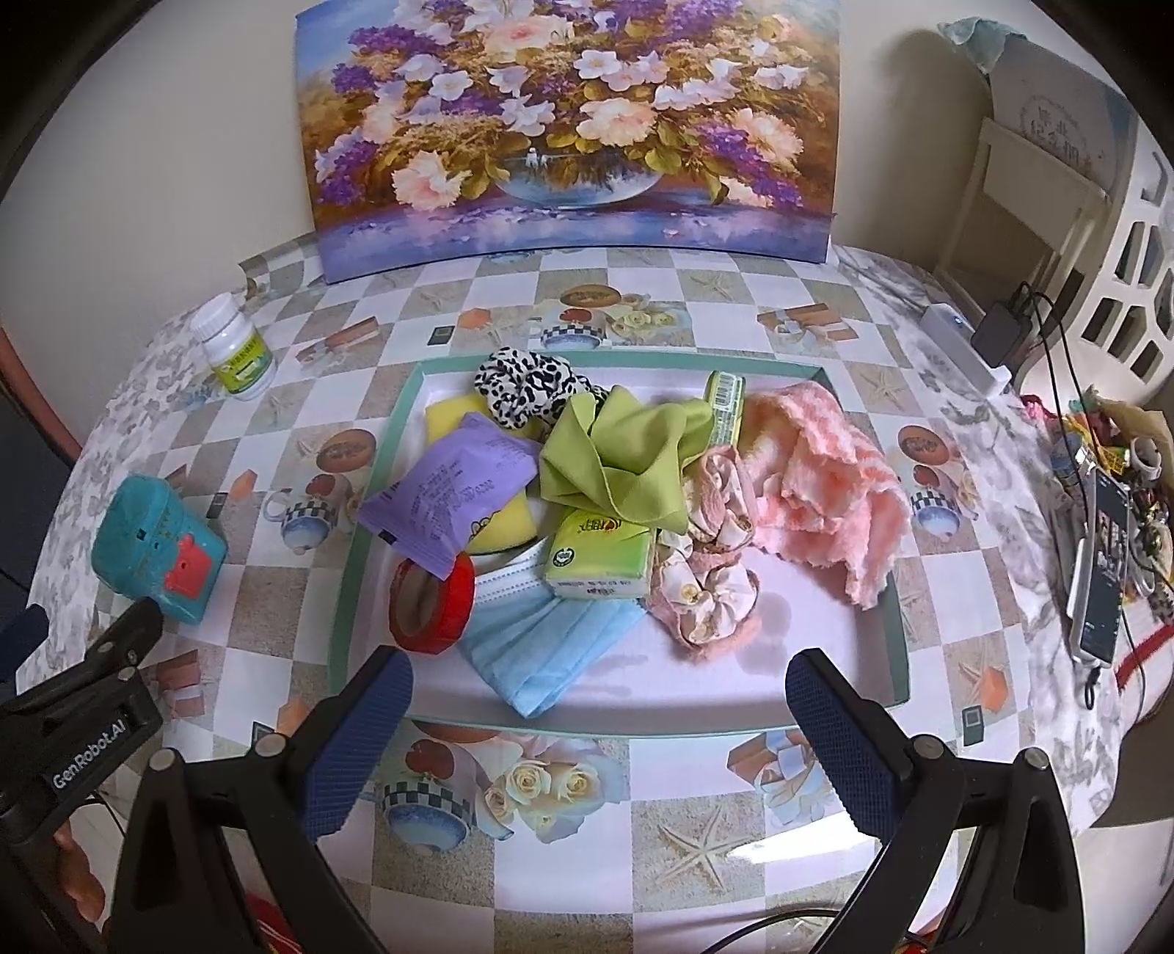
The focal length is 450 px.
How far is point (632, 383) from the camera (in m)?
0.307
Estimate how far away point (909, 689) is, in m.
0.174
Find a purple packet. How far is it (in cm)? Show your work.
Pixel: (467, 475)
Opposite edges: (420, 458), (488, 517)
Span in the image = √((488 - 420)² + (517 - 458)²) = 90 px
Actual span ≈ 4.2 cm
Distance from the camera = focal length · actual span / span in the image = 450 · 4.2 / 90 = 21.0 cm
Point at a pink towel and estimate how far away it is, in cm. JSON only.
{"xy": [833, 501], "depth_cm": 19.9}
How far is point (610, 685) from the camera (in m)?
0.213
